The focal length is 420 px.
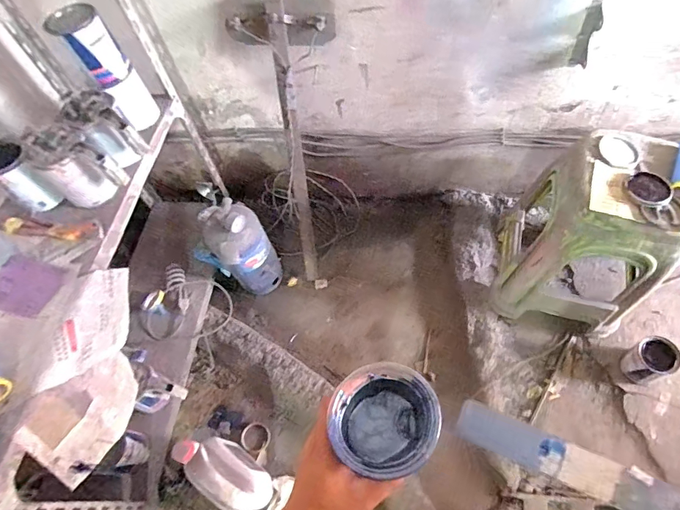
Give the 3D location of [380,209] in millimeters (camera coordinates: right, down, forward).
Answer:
(165, -179, 1659)

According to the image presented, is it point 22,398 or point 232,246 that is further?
point 232,246

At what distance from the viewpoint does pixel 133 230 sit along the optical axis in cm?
161.9

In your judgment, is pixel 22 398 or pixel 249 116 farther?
pixel 249 116

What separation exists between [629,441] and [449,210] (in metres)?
0.94

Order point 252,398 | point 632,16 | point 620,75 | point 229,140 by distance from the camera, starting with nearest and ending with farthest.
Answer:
point 632,16
point 620,75
point 252,398
point 229,140

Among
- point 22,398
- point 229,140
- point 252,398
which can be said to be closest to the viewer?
point 22,398

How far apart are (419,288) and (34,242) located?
3.568 feet

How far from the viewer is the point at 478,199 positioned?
1.52 meters

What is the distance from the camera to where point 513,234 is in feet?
4.16

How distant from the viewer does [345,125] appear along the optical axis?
1365 millimetres

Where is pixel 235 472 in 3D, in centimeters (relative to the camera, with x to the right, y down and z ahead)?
(-24.7, 52.1, 101.5)

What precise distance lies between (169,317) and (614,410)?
1423mm

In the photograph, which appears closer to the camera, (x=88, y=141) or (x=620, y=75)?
(x=88, y=141)

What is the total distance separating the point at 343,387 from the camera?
1.191 ft

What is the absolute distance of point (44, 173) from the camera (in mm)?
948

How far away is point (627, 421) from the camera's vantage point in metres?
1.17

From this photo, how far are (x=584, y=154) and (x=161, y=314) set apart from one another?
1316 millimetres

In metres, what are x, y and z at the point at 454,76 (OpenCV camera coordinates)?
(0.324, -0.497, 1.165)

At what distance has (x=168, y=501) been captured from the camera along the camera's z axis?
1.23m

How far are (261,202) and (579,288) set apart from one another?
48.14 inches

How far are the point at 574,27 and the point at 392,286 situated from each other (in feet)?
3.05

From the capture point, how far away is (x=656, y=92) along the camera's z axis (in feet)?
3.69
